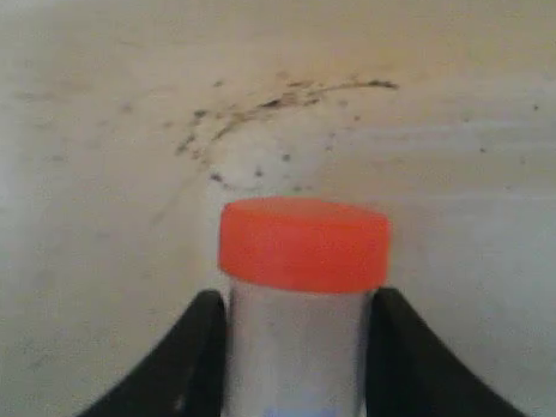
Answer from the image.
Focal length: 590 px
How far away from the viewer does the surface at x=357, y=159 sit?
About 12.4 centimeters.

More than 30 centimeters between the camera and the surface at x=541, y=384?
Nope.

Depth reading at the surface at x=234, y=181?
About 14.0 centimeters.

distance from camera to the surface at x=483, y=252?
About 12.6 centimeters.

depth of the surface at x=245, y=234
About 8.8 centimeters.

Determine whether the surface at x=228, y=152 is positioned at a distance of less than 6.6 centimeters from the camera.
Nope.

What is the distance between the surface at x=483, y=252 and the surface at x=245, y=234, measured point to point?
About 6.2 centimeters.

